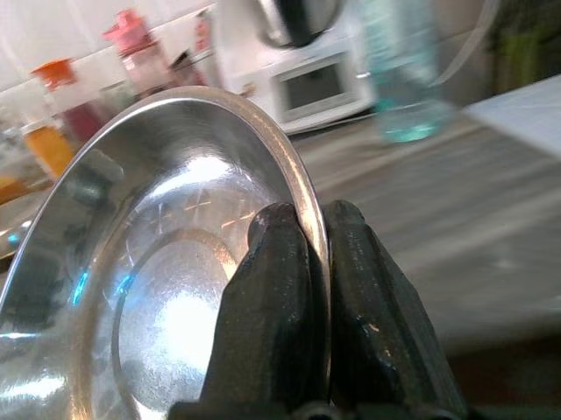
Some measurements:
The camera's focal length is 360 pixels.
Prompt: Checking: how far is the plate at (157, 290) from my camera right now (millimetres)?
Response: 152 millimetres

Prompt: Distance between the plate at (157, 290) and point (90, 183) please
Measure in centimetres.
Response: 5.9 centimetres

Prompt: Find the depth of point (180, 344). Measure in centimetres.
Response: 13.6 centimetres

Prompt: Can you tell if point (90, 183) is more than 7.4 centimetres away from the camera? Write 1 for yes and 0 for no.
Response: 1

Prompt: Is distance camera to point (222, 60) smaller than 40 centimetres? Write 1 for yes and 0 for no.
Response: 0

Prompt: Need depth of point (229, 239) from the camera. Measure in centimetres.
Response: 14.0 centimetres

